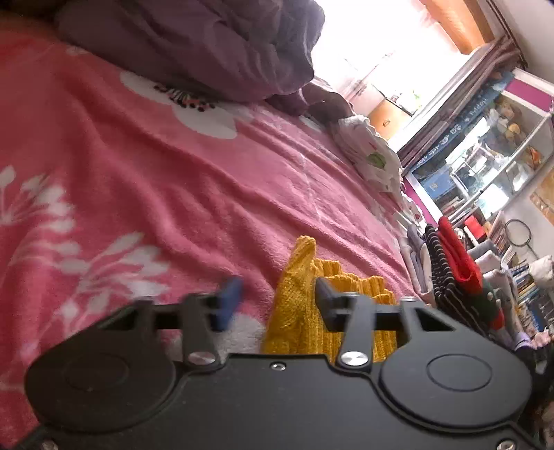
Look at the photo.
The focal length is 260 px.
Input: How far off is the spot at <447, 83> from whoever took this picture?
Output: About 168.1 cm.
Input: How far away does the spot at <58, 240> sit from the point where this was shot?
Output: About 9.9 cm.
Input: Where along the depth axis is the spot at <222, 153>, counting from the camera?
Output: About 26.7 cm.
Input: which one is more distant the spot at <294, 111> or the spot at <488, 199>
Output: The spot at <488, 199>.
Input: I'd like the distance from the camera to the spot at <359, 277>.
Output: About 26.4 cm.
Input: How far does the camera sit from the spot at <410, 60>?
Output: About 261.8 cm.
Input: Could you tell me how far apart the spot at <294, 111> and the spot at <359, 277> really are?
Output: About 45.3 cm.
